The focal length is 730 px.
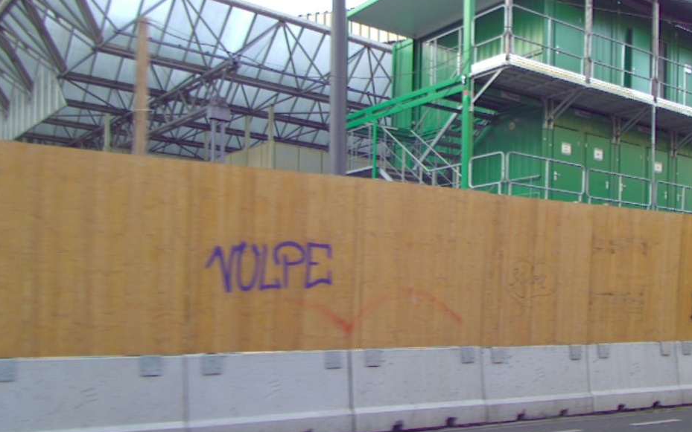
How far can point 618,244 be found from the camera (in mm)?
11064

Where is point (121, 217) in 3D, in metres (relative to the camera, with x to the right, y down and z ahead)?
(-2.31, 0.03, 7.72)

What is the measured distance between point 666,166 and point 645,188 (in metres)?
2.89

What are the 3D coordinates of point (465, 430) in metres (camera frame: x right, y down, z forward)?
(1.49, 2.56, 8.84)

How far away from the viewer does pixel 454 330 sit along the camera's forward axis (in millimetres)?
9597

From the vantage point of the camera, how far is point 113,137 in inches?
1014

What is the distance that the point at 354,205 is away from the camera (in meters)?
8.94

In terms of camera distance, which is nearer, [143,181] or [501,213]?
[143,181]

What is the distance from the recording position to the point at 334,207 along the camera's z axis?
8808 mm

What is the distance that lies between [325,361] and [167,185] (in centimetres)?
265

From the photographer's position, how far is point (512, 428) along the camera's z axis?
28.9 ft

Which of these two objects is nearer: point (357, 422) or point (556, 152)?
point (357, 422)

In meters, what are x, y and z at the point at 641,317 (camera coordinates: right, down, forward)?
(4.70, 1.55, 11.33)

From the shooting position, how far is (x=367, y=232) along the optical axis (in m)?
8.98

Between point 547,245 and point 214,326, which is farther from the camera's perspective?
point 547,245

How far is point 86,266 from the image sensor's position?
7535 millimetres

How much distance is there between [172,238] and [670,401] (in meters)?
8.23

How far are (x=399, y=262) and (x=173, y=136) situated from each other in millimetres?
22385

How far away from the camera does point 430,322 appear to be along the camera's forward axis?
940cm

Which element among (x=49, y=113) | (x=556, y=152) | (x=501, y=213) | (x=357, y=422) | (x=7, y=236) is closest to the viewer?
(x=7, y=236)

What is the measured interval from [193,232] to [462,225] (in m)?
3.59

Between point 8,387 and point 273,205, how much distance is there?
128 inches

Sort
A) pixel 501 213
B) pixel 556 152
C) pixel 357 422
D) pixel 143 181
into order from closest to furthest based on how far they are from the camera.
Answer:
pixel 143 181
pixel 357 422
pixel 501 213
pixel 556 152
